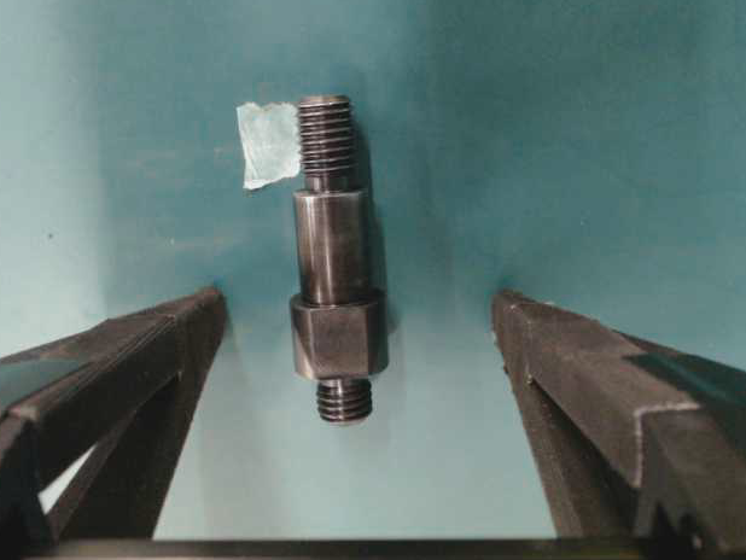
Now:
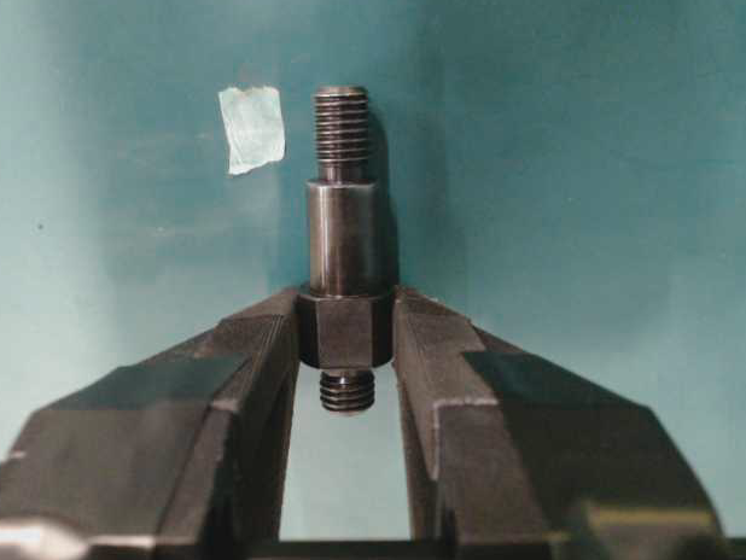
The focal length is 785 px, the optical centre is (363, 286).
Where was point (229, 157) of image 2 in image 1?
[245, 172]
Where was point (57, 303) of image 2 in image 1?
[62, 314]
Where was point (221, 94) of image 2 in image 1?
[239, 109]
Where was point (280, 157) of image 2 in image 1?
[295, 173]
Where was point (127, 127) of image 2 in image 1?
[143, 138]
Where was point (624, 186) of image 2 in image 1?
[636, 214]
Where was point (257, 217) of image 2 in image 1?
[269, 233]
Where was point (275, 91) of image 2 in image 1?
[293, 108]
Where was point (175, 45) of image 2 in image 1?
[196, 58]
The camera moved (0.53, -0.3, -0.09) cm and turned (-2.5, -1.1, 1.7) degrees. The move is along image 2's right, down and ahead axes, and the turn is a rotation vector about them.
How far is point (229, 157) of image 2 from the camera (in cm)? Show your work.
In image 1: (245, 172)
Lens distortion: small
Without the rotation = (245, 172) rotated by (2.5, 1.1, -1.7) degrees = (256, 141)
Disparity in x = 256 - 229 = 27 px
Pixels from centre = 256 - 363 = -107 px
Depth = (focal length * move right - pixels from centre * move ahead) / disparity = (785 * 0.53 - (-107) * (-0.09)) / 27 = (416.05 - 9.63) / 27 = 406.42 / 27 = 15.1 cm
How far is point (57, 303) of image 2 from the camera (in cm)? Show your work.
In image 1: (62, 314)
Lens distortion: small
Without the rotation = (62, 314) rotated by (2.5, 1.1, -1.7) degrees = (80, 288)
Disparity in x = 80 - 57 = 23 px
Pixels from centre = 80 - 363 = -283 px
Depth = (focal length * move right - pixels from centre * move ahead) / disparity = (785 * 0.53 - (-283) * (-0.09)) / 23 = (416.05 - 25.47) / 23 = 390.58 / 23 = 17.0 cm
